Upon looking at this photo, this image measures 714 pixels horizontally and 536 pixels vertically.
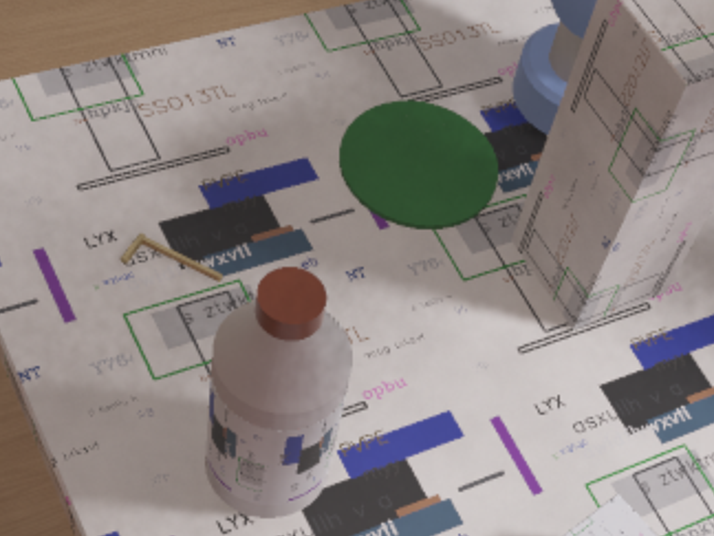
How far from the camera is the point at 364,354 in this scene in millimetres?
763

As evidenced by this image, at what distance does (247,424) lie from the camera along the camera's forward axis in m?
0.625

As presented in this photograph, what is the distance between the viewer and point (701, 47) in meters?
0.643

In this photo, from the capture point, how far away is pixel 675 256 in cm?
77.9

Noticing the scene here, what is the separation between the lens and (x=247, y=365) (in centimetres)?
60.7

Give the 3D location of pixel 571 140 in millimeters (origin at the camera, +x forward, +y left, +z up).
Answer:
(729, -114, 68)

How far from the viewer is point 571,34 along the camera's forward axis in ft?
2.736

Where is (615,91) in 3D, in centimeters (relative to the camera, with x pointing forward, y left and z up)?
(68.0, -12.8, 8.7)

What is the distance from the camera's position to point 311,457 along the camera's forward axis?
0.655 m

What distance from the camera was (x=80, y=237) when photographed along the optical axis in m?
0.785

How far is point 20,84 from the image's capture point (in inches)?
33.26

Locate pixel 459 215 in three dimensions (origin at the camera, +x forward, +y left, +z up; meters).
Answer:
(0.825, -0.062, 0.032)
